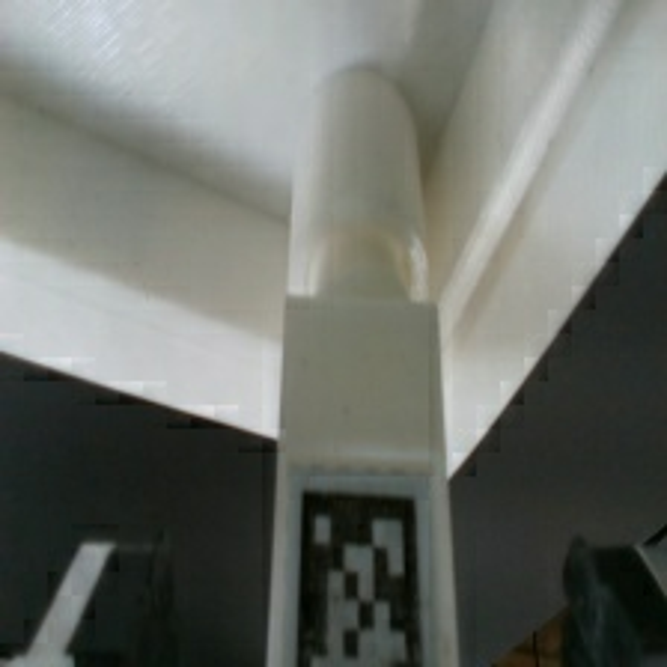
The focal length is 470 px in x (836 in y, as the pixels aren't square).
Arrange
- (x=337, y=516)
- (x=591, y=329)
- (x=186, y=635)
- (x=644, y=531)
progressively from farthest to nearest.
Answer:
(x=186, y=635), (x=644, y=531), (x=591, y=329), (x=337, y=516)

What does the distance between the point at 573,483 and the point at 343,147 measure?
0.529 feet

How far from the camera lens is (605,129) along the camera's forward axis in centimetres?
8.8

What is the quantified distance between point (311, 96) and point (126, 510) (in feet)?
0.55

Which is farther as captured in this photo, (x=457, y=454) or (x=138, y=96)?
(x=457, y=454)

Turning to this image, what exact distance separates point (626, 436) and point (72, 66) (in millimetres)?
208

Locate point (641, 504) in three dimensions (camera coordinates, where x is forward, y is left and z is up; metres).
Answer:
(0.221, -0.142, -0.047)

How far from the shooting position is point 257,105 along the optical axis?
4.64 inches

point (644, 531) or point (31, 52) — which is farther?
point (644, 531)

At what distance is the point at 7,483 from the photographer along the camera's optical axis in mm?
214

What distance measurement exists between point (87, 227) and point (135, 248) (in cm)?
1.1

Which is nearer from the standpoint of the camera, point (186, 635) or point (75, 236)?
point (75, 236)

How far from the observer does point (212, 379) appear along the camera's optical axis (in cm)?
12.7

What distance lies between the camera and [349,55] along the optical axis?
0.11m

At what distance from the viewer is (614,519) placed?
228 mm

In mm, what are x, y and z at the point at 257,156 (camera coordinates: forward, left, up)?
(125, 21, 26)

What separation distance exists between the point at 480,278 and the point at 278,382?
0.180 ft

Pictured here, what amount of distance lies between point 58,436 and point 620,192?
0.20 m

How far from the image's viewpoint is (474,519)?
228 millimetres

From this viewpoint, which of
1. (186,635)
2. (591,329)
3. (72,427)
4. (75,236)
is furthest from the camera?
(186,635)

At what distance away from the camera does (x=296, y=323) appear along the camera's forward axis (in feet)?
0.30

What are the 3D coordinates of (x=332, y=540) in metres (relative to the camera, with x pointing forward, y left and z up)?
(0.080, 0.001, -0.020)

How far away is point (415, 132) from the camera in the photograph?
4.72 inches
